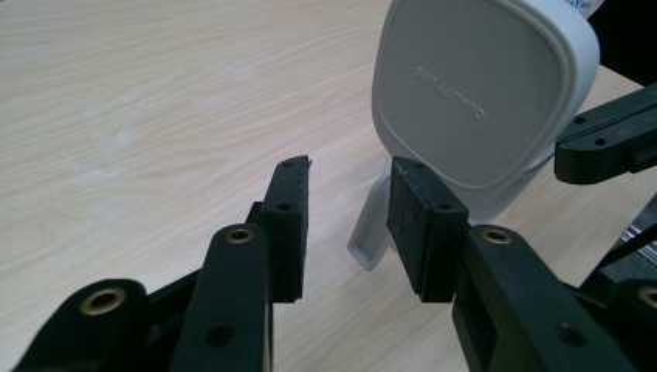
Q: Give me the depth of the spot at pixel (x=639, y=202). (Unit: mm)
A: 306 millimeters
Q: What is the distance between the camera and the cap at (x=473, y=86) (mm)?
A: 115 millimeters
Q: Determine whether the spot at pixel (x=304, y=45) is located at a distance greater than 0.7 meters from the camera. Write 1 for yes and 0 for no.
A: 0
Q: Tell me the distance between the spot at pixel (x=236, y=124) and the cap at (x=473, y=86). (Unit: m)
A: 0.234 meters
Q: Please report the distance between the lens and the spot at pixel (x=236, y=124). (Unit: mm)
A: 306 millimeters
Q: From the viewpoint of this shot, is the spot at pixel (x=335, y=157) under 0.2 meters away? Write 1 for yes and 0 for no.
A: 0
